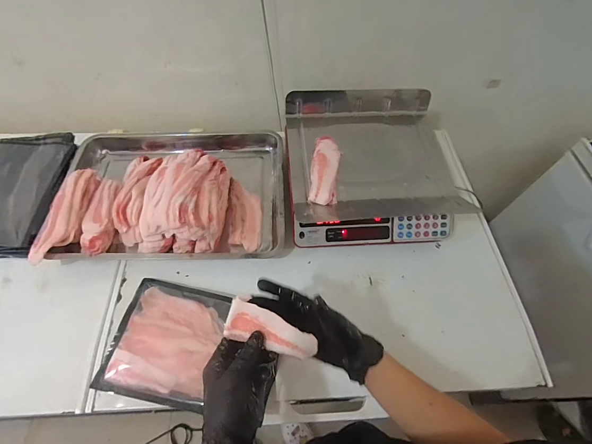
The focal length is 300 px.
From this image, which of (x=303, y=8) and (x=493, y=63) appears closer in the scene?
(x=303, y=8)

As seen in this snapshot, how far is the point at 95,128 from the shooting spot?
83.6 cm

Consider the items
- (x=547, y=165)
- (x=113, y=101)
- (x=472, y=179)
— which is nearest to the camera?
(x=113, y=101)

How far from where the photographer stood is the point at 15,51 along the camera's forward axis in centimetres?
70.0

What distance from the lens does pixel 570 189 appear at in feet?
2.841

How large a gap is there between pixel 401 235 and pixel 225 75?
576mm

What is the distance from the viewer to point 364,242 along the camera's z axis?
0.649m

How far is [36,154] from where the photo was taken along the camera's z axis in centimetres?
75.0

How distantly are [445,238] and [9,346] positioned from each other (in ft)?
2.910

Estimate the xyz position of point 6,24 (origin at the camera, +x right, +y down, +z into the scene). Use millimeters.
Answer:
(-630, -429, 658)

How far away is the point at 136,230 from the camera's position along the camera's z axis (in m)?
0.629

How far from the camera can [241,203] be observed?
0.705m

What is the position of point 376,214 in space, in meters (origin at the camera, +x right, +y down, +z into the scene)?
(0.167, -0.016, 0.625)

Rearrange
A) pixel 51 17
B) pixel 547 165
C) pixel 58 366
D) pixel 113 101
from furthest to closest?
1. pixel 547 165
2. pixel 113 101
3. pixel 51 17
4. pixel 58 366

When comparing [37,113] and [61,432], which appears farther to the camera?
[61,432]

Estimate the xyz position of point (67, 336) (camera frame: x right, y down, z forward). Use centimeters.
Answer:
(-42.1, 21.1, 55.6)

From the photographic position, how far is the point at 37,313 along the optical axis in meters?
0.576

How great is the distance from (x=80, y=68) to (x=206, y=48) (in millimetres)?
315

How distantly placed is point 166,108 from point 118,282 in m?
0.469

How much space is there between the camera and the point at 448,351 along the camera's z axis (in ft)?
1.841

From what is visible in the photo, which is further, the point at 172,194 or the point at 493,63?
the point at 493,63

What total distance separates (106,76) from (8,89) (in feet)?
0.900

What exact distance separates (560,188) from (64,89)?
140.5cm
